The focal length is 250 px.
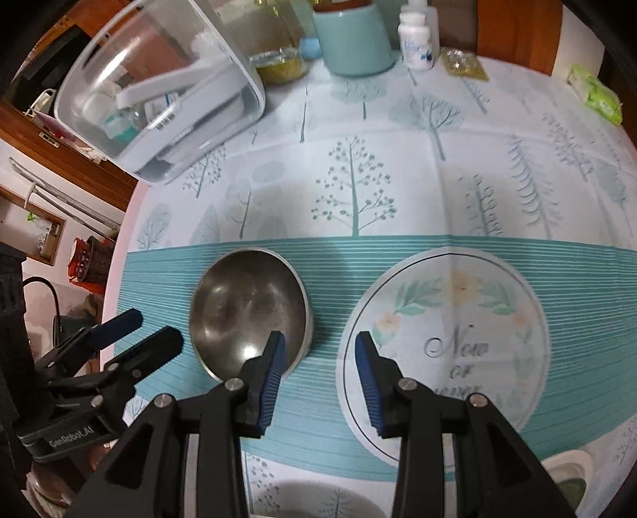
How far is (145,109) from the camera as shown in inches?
7.89

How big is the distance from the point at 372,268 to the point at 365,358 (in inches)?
4.62

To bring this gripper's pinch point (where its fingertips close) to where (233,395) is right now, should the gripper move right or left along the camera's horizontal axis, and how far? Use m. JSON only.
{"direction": "left", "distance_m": 0.031}

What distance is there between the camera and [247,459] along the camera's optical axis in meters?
0.194

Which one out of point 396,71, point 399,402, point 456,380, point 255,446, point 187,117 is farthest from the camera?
point 396,71

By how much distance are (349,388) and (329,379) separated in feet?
0.064

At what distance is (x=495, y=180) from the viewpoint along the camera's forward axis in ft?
0.622

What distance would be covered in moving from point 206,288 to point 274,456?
0.175 m

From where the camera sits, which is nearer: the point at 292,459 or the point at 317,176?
the point at 292,459

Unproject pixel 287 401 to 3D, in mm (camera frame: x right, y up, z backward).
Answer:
(-29, -116, -200)

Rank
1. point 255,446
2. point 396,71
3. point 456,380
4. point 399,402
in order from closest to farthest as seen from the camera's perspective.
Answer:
point 399,402, point 456,380, point 255,446, point 396,71

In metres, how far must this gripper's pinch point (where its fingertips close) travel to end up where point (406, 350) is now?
0.091

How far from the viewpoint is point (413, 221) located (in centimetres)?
20.7

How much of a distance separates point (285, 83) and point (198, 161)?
8.03 inches

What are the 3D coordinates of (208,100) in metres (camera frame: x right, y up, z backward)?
(-0.143, 0.224, -0.230)

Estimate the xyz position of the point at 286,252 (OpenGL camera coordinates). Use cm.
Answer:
(-3.3, 2.2, -23.7)

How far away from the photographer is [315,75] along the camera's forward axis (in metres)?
0.310

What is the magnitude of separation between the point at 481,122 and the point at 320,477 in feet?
1.409

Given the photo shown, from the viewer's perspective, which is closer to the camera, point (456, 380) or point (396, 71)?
point (456, 380)

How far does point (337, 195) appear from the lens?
0.236 meters

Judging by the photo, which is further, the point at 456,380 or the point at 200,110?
the point at 200,110

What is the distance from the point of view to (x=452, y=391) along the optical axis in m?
0.162

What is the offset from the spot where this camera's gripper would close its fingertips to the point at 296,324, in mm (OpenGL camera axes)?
(-19, -3, -59)

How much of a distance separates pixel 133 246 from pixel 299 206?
325 millimetres

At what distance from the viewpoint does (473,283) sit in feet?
0.585

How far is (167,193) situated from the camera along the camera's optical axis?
1.109 ft

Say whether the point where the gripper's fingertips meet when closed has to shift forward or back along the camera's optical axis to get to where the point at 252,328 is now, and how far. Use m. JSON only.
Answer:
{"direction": "forward", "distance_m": 0.069}
